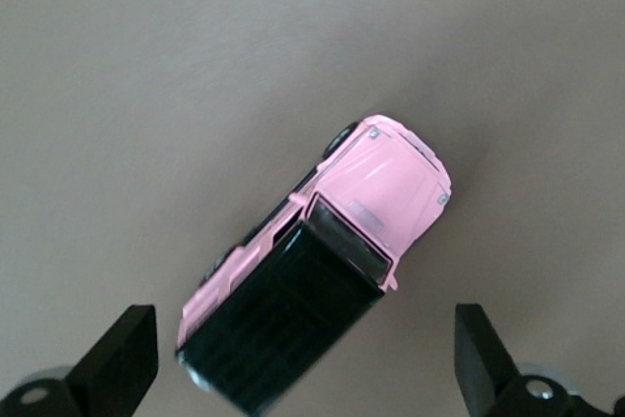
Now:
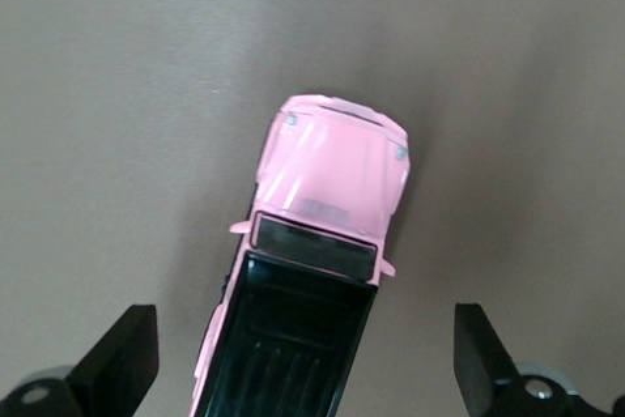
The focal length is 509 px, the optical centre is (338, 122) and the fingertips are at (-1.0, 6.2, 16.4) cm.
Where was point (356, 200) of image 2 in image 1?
[393, 218]
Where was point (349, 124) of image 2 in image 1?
[415, 158]
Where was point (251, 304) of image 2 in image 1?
[286, 260]
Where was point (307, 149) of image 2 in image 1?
[375, 162]
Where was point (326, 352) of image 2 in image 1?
[323, 324]
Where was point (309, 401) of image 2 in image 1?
[292, 356]
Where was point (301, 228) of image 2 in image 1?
[343, 220]
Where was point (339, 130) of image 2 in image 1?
[405, 158]
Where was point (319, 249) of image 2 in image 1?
[350, 243]
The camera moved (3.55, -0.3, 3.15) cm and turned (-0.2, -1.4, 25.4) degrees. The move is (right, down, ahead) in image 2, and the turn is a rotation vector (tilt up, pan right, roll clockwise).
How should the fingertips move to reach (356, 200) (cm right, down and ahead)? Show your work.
In image 1: (393, 218)
Lens distortion: small
With the camera's turn undone = (393, 218) rotated by (0.2, 1.4, -25.4) degrees = (441, 181)
Parallax in x = 441 - 356 = 85 px
Pixels from centre = 441 - 338 = 103 px
Depth = (focal length · move right - pixels from centre · move ahead) / parallax = (509 · 3.55 - 103 · 3.15) / 85 = (1806.95 - 324.45) / 85 = 1482.5 / 85 = 17.4 cm
Right of the camera = (x - centre x) · depth / focal length = (356 - 338) · 17.4 / 509 = 0.6 cm
Down from the camera = (y - centre y) · depth / focal length = (200 - 122) · 17.4 / 509 = 2.7 cm
From the fingertips = (right, down, depth) - fingertips = (0.6, 2.7, 17.4) - (-1.0, 6.2, 16.4) = (1.6, -3.5, 1.0) cm
If I closed now, would that point be between the fingertips? no
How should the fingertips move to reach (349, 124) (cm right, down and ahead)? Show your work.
In image 1: (415, 158)
Lens distortion: small
With the camera's turn undone = (415, 158) rotated by (0.2, 1.4, -25.4) degrees = (435, 117)
Parallax in x = 435 - 349 = 86 px
Pixels from centre = 435 - 338 = 97 px
Depth = (focal length · move right - pixels from centre · move ahead) / parallax = (509 · 3.55 - 97 · 3.15) / 86 = (1806.95 - 305.55) / 86 = 1501.4 / 86 = 17.5 cm
Right of the camera = (x - centre x) · depth / focal length = (349 - 338) · 17.5 / 509 = 0.4 cm
Down from the camera = (y - centre y) · depth / focal length = (124 - 122) · 17.5 / 509 = 0.1 cm
From the fingertips = (right, down, depth) - fingertips = (0.4, 0.1, 17.5) - (-1.0, 6.2, 16.4) = (1.4, -6.1, 1.1) cm
If I closed now, would that point be between the fingertips? no
